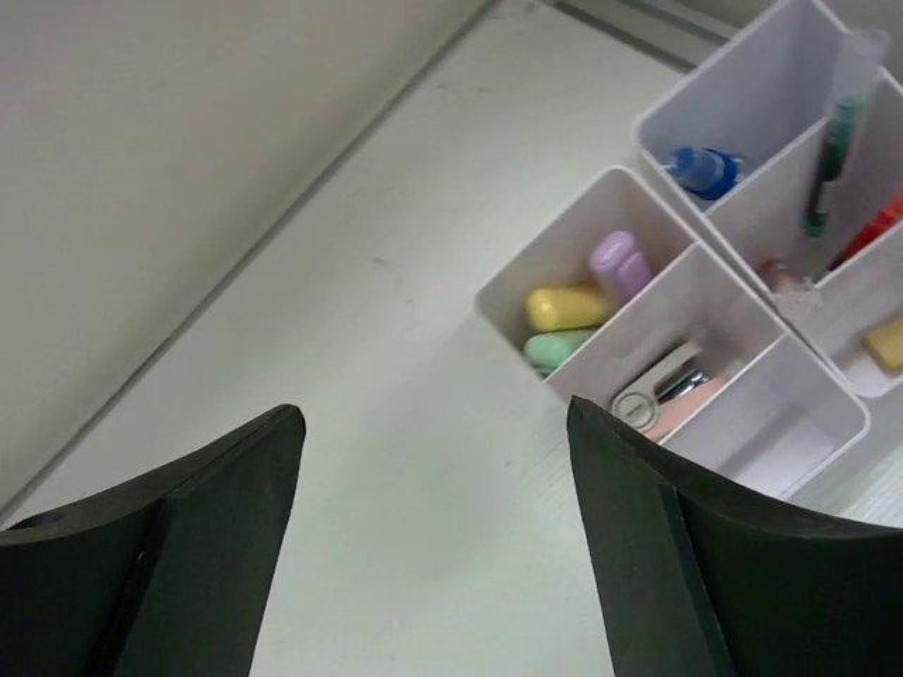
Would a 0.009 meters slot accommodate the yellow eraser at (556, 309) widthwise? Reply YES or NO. NO
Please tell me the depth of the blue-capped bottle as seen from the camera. 0.254 meters
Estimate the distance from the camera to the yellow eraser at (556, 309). 0.273 meters
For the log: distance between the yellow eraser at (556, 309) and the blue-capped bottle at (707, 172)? 0.093 meters
